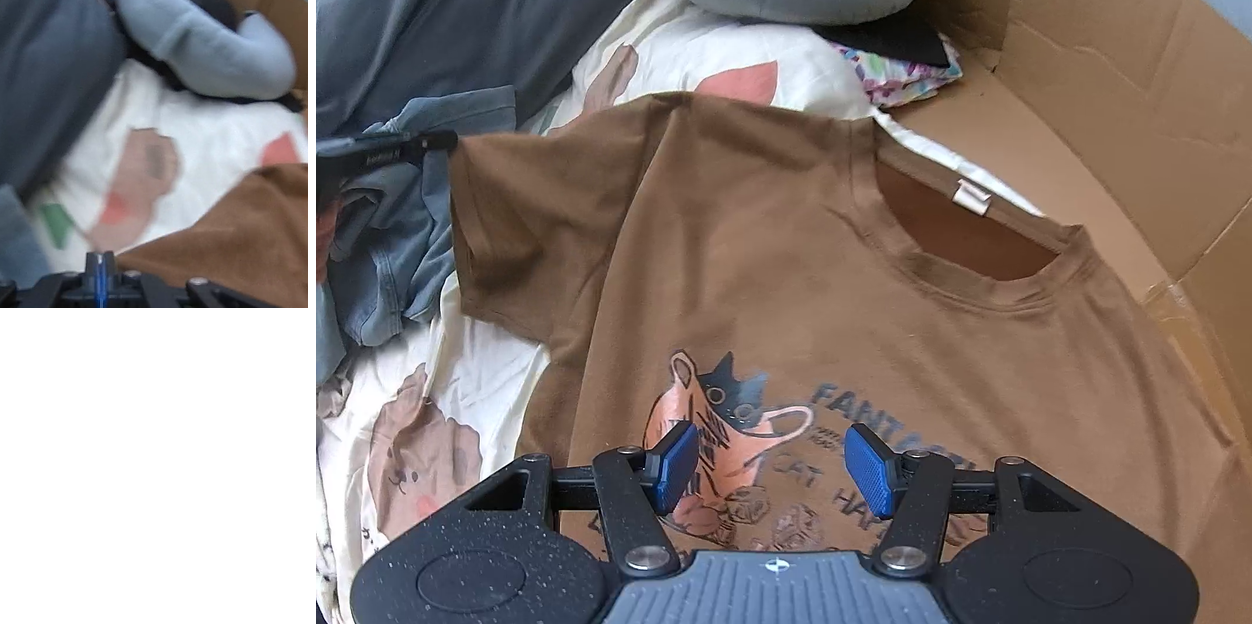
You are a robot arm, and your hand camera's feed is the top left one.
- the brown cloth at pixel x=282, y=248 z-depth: 27.4 centimetres.
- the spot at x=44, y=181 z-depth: 33.5 centimetres.
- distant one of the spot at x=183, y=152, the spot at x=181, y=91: The spot at x=181, y=91.
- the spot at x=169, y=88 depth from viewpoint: 40.7 centimetres.
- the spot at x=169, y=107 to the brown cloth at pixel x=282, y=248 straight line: 20.7 centimetres.
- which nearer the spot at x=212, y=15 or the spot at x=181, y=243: The spot at x=181, y=243.
